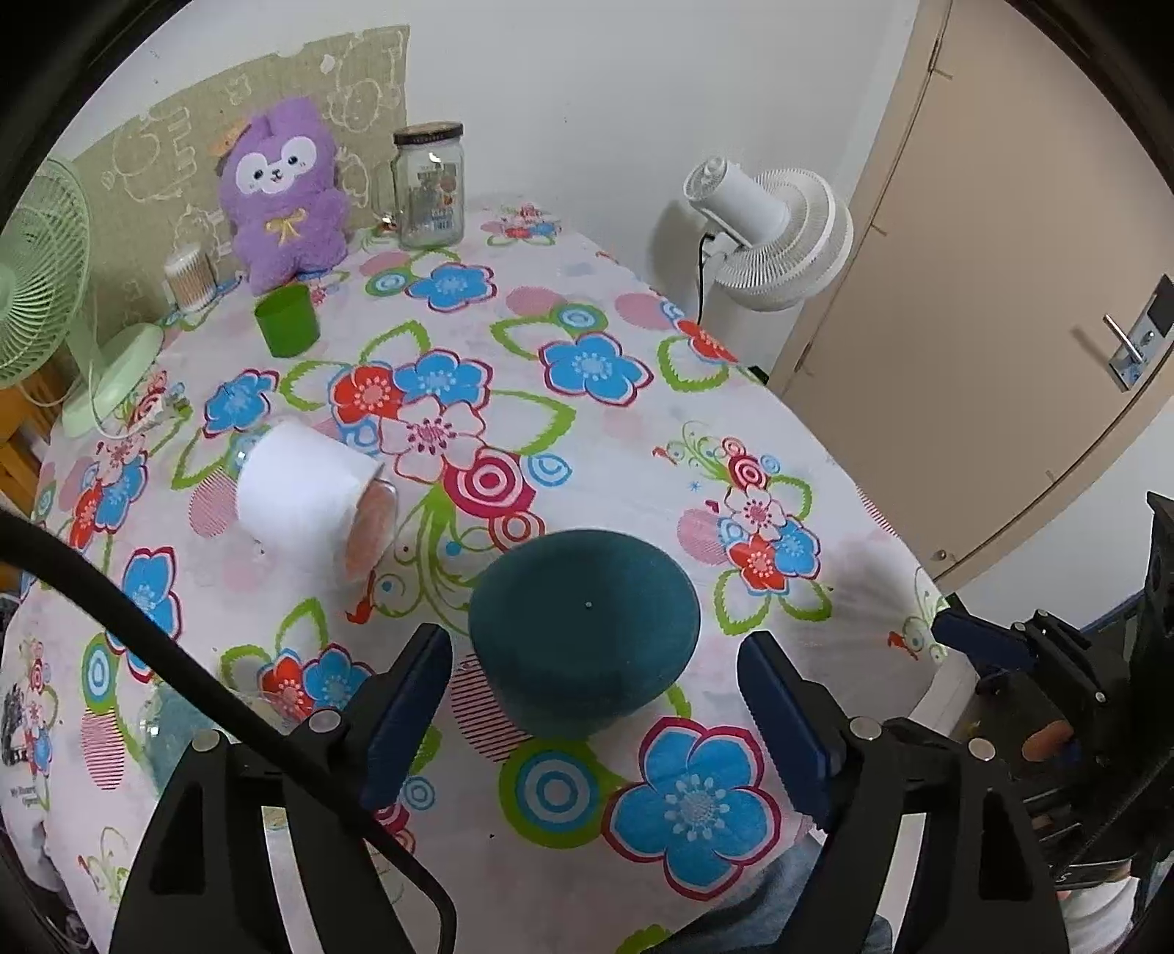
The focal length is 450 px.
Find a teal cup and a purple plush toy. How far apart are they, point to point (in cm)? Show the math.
Teal cup: at (585, 624), depth ≈ 11.2 cm
Purple plush toy: at (283, 203), depth ≈ 29.6 cm
Offset across the image ≈ 46.1 cm
Depth offset = 29.6 − 11.2 = 18.4 cm
Total distance = √(offset across the image² + depth offset²) = √(46.1² + 18.4²) = 49.6 cm
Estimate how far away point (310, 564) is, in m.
0.180
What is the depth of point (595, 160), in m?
0.546
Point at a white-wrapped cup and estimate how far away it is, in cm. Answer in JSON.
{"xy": [315, 501], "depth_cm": 17.0}
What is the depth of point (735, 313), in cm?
108.8
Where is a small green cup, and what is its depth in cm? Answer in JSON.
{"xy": [287, 319], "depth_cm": 27.5}
